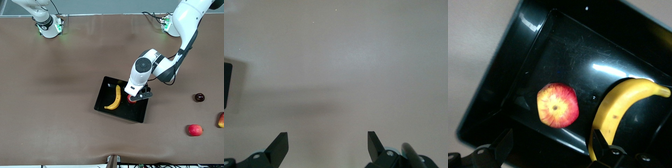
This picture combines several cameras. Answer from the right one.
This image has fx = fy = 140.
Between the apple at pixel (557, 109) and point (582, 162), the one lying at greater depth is point (582, 162).
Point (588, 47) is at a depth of 25 cm.
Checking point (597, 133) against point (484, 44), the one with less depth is point (597, 133).
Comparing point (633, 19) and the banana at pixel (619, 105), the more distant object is the banana at pixel (619, 105).
